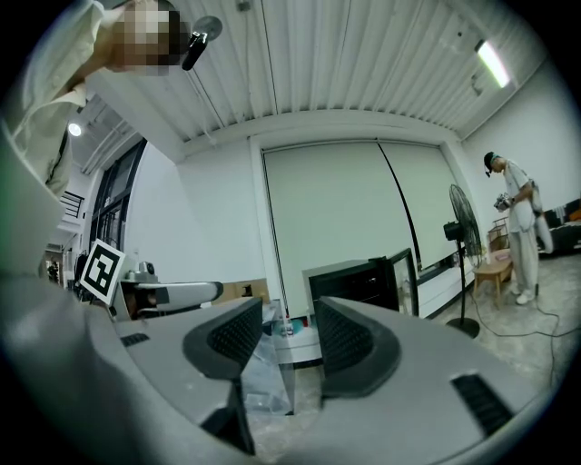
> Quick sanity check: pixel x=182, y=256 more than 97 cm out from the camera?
Yes
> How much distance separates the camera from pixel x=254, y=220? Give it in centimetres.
About 132 cm
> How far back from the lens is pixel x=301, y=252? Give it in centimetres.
About 142 cm
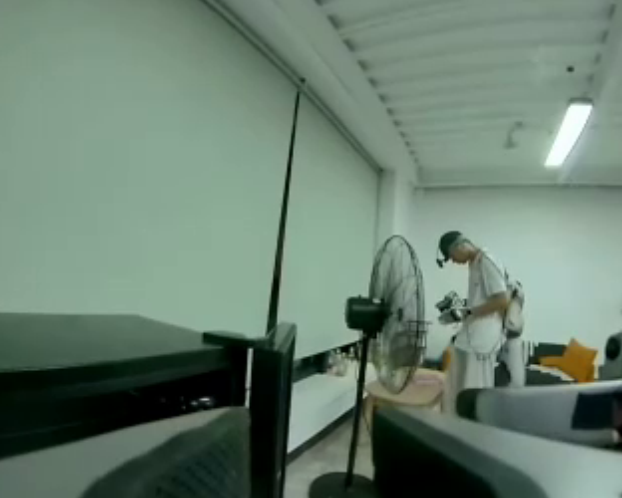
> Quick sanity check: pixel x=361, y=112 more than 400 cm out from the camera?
No
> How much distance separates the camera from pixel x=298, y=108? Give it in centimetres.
About 198 cm
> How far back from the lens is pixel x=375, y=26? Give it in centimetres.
About 178 cm
